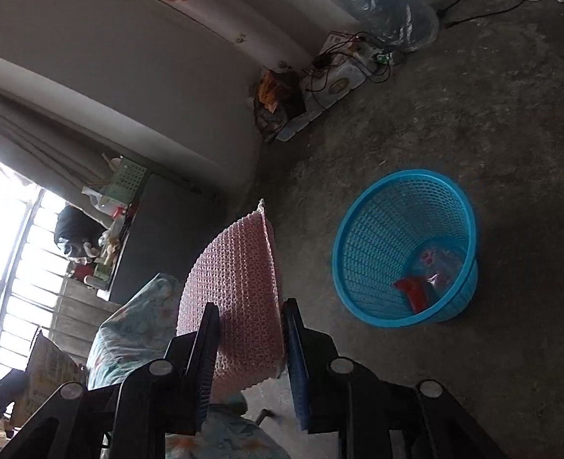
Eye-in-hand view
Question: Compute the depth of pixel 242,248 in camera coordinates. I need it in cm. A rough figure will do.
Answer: 14 cm from the camera.

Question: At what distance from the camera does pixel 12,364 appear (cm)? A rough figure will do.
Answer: Pixel 12,364 sits about 146 cm away.

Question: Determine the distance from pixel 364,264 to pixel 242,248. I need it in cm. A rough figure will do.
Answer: About 44 cm, straight-line.

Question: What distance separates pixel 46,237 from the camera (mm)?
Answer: Looks like 1821 mm.

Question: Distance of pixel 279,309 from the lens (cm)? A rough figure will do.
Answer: The camera is 11 cm from pixel 279,309.

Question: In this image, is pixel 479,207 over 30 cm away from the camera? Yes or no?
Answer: yes

